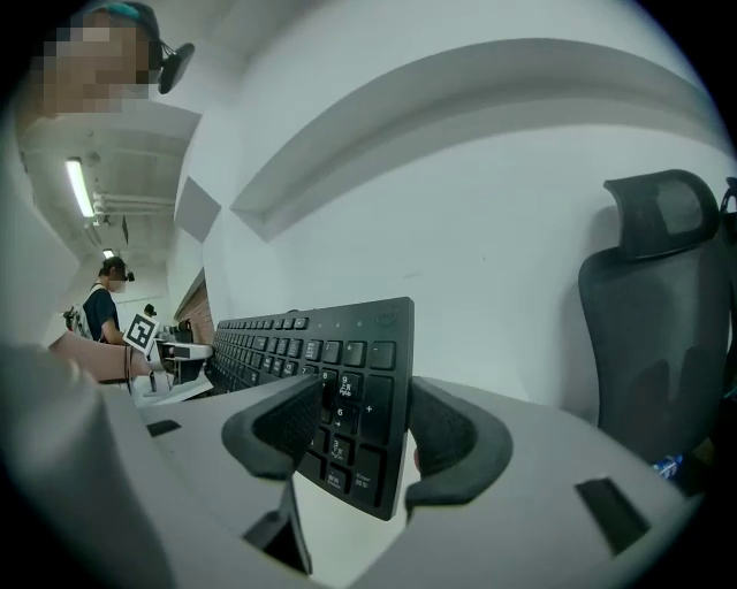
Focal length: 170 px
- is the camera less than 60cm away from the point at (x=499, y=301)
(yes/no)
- yes
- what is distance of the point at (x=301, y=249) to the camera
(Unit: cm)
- 60.1cm
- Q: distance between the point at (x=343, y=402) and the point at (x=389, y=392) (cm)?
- 3.1cm
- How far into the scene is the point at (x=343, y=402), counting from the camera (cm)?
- 9.9cm
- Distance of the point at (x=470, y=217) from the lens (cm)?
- 34.5cm
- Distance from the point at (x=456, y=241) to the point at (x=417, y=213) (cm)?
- 11.8cm
